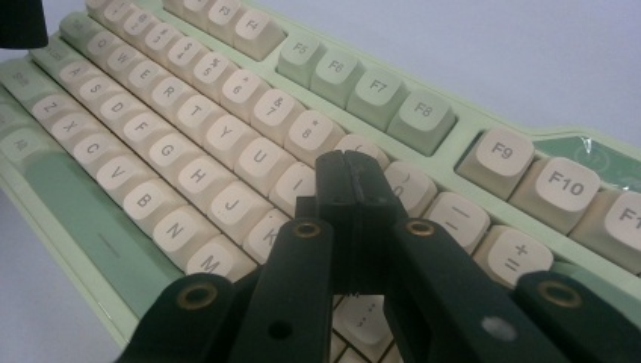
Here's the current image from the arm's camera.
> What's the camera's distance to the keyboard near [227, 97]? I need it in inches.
5.2
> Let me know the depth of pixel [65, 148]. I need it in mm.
137
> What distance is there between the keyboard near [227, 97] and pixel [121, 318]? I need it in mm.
87
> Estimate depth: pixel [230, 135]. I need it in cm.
12.5
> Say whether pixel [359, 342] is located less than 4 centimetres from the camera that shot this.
No.
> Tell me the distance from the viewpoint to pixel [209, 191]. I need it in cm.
11.6
